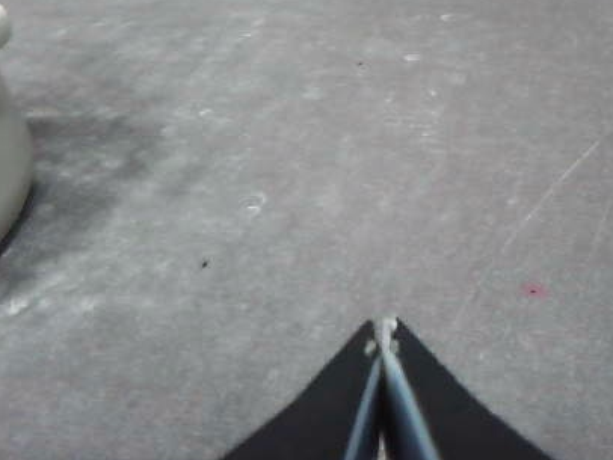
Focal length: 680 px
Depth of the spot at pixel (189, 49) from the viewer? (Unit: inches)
22.5 in
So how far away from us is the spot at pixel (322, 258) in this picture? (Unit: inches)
13.1 in
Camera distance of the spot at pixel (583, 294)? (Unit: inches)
11.3 in
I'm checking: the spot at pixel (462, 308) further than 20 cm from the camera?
yes
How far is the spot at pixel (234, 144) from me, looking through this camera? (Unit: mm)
434 mm
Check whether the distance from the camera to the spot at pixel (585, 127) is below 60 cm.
yes
